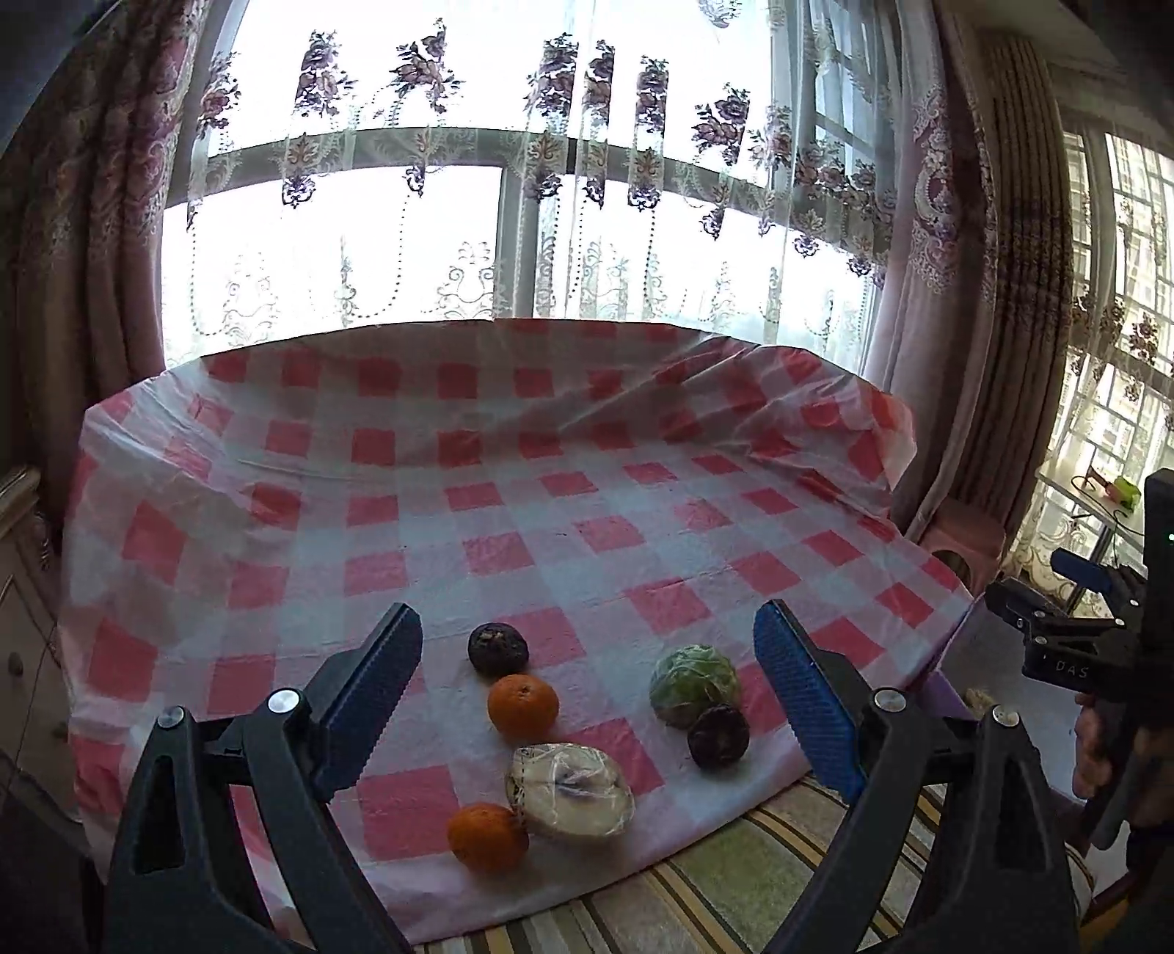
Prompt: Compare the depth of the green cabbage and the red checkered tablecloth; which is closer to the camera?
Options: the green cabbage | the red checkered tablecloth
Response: the green cabbage

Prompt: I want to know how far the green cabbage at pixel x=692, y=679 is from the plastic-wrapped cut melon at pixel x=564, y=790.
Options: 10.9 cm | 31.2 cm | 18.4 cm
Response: 10.9 cm

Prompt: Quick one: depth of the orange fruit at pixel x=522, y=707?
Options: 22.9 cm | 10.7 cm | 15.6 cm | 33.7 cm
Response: 22.9 cm

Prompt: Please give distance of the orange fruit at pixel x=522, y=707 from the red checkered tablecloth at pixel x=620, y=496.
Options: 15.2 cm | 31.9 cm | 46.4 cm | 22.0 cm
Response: 31.9 cm

